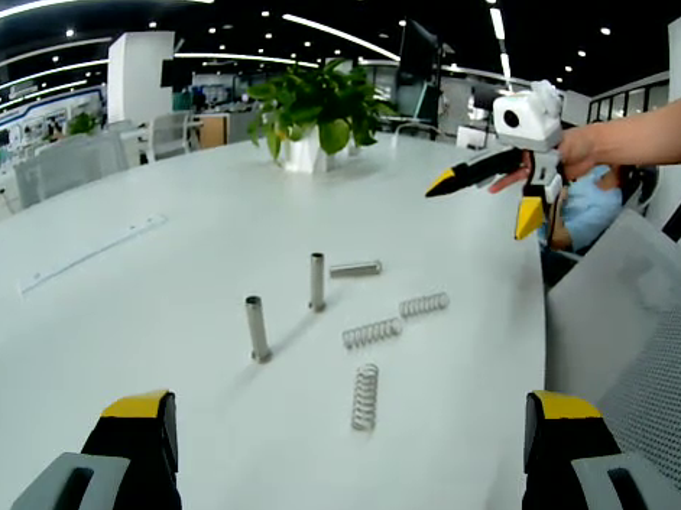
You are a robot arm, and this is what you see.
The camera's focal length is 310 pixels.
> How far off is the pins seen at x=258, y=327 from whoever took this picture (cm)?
I'd say 21.2cm.
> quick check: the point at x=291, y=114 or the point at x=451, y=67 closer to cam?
The point at x=291, y=114 is closer.
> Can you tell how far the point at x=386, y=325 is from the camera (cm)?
That's 27.8cm.
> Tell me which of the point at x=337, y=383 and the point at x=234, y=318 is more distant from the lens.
My answer is the point at x=234, y=318.
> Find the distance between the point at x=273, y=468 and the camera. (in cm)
About 15.2cm.
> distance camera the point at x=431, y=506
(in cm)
I'd say 13.0cm.
